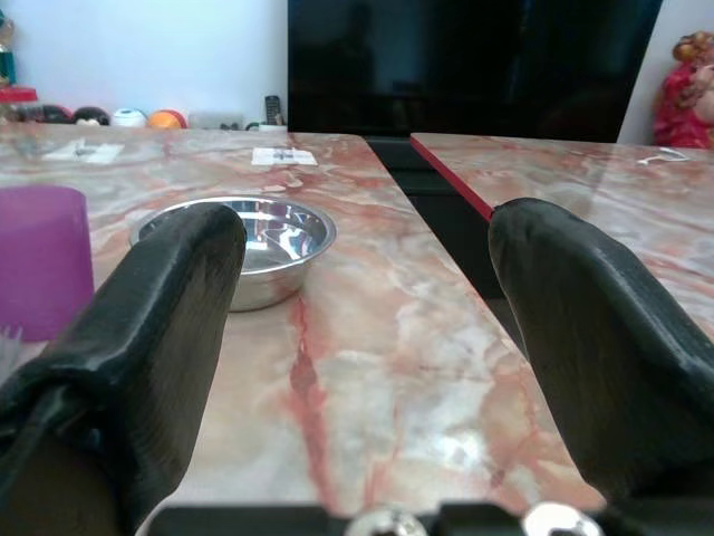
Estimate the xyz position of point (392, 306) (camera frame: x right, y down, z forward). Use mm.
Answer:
(30, 37, 342)

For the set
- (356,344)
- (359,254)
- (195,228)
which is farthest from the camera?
(359,254)

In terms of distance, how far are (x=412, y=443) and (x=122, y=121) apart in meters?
1.469

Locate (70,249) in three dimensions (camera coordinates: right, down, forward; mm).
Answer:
(-173, -5, 274)

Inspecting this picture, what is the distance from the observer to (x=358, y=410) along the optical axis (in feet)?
0.792

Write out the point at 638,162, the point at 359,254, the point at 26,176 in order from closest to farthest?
the point at 359,254 < the point at 26,176 < the point at 638,162

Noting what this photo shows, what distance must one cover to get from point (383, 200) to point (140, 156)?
391 mm

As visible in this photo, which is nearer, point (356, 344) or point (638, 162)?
point (356, 344)

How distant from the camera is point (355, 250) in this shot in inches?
16.85

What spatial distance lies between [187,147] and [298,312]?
548 mm

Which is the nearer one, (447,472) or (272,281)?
(447,472)

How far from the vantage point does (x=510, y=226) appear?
9.2 cm

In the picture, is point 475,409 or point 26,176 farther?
point 26,176

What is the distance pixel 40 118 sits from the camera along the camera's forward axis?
127.9 centimetres

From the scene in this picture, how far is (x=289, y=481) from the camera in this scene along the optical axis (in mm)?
199

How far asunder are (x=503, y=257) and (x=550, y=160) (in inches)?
31.61

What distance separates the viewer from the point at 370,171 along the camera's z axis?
70.0 cm

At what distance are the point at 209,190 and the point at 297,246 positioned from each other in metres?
0.235

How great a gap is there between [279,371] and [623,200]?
0.557 metres

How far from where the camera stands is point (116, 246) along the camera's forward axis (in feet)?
1.299

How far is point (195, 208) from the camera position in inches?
3.39

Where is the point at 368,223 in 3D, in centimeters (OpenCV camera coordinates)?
(1.7, -3.8, 49.8)

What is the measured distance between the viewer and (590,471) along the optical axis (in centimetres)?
6.9
